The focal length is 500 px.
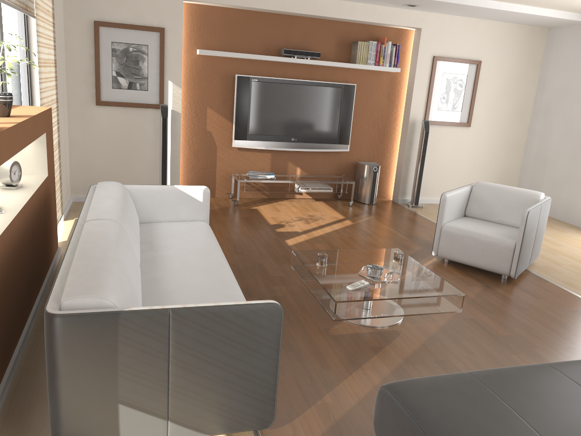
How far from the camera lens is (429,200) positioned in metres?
7.17

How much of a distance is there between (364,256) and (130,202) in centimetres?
177

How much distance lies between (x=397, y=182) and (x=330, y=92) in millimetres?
1598

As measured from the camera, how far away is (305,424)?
92.6 inches

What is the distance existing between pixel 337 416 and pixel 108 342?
116 centimetres

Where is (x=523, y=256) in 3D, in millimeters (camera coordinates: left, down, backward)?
(-2019, 336, -4352)

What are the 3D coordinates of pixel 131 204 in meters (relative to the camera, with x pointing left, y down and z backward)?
(1.16, -0.10, -3.67)

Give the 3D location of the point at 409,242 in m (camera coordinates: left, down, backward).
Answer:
(-1.25, 0.26, -5.27)

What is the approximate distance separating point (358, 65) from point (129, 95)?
9.30 ft

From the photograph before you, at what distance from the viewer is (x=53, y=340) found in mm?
1850

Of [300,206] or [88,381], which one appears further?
[300,206]

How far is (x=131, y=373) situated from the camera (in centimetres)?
196

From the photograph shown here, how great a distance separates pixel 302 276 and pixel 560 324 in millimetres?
1891

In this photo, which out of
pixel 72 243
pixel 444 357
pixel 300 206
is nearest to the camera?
pixel 72 243

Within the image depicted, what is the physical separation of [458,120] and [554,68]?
1462 mm

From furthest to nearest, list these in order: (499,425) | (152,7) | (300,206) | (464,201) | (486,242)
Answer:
1. (300,206)
2. (152,7)
3. (464,201)
4. (486,242)
5. (499,425)

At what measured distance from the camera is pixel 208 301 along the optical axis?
266cm

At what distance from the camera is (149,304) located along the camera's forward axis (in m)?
2.60

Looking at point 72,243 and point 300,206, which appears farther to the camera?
point 300,206

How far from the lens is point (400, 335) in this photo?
3277 mm

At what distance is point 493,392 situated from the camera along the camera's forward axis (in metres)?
2.11

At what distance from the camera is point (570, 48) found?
663 centimetres

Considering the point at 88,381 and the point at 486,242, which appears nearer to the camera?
the point at 88,381
